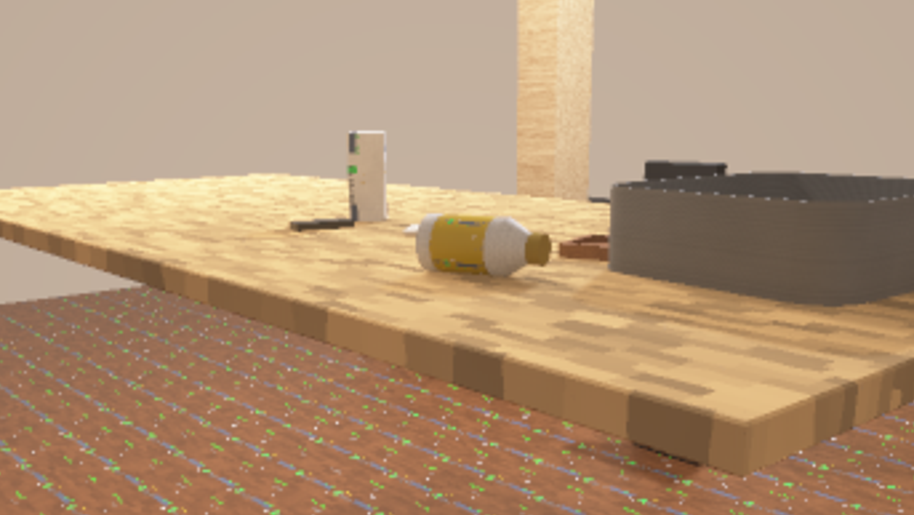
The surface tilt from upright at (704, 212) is 0 degrees.
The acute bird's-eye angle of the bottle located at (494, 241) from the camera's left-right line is 29 degrees.
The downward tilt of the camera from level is 9 degrees.
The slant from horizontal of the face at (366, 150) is 90 degrees.
